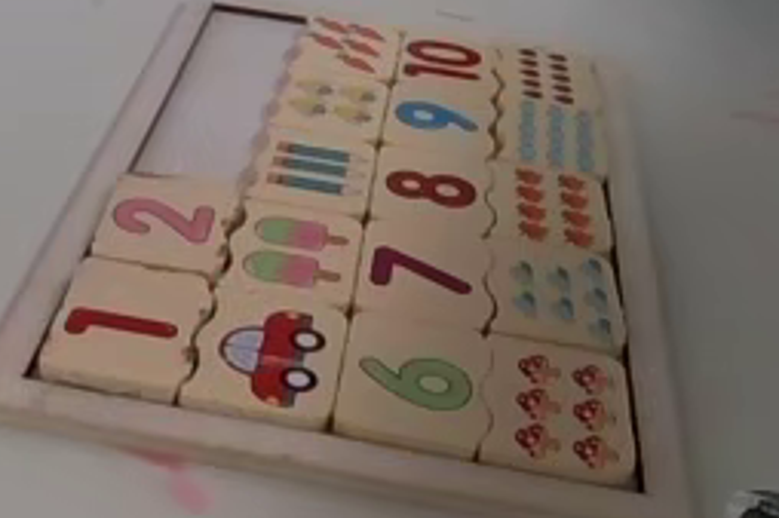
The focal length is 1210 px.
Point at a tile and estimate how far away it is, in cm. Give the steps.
Position in the image: (124, 332)
Endpoints: (59, 315), (191, 342)
Size in the image = √((191 - 59)² + (342 - 315)²) = 135 px
Physical size ≈ 2.7 cm
Distance = focal length × physical size / size in the image = 1210 × 2.7 / 135 = 24.2 cm
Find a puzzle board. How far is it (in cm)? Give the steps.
Position in the image: (360, 265)
Endpoints: (74, 193), (656, 302)
Size in the image = √((656 - 74)² + (302 - 193)²) = 592 px
Physical size ≈ 13.4 cm
Distance = focal length × physical size / size in the image = 1210 × 13.4 / 592 = 27.4 cm
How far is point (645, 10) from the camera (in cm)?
39.7
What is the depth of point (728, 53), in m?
0.38
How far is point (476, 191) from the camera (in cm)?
29.1
